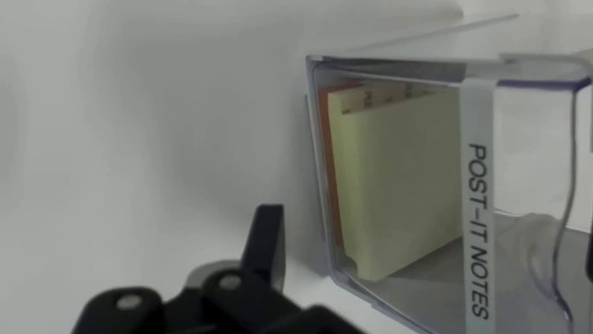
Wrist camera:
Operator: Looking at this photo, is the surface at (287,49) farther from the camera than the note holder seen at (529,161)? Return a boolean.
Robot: True
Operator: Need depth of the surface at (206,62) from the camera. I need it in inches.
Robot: About 8.9 in
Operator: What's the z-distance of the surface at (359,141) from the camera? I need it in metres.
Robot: About 0.232 m
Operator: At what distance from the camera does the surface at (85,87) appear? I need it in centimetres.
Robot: About 20.3 cm
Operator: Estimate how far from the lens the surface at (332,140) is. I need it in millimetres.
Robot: About 239 mm
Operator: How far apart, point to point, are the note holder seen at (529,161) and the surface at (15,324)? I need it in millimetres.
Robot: About 180 mm
